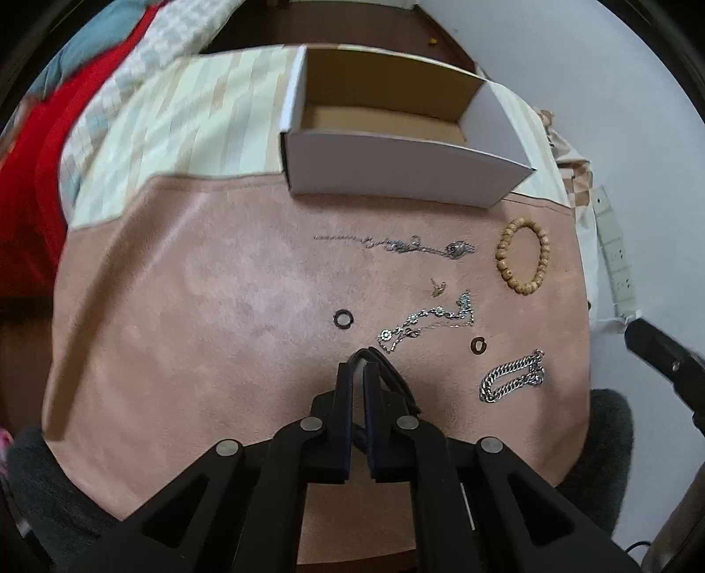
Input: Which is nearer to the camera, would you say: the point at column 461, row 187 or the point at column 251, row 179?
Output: the point at column 461, row 187
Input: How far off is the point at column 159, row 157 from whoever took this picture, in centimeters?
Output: 19.2 centimeters
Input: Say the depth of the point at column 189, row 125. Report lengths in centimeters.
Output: 20.3 centimeters
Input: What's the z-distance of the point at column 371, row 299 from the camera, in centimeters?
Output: 20.6 centimeters
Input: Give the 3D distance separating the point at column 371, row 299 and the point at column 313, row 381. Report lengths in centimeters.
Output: 7.5 centimeters
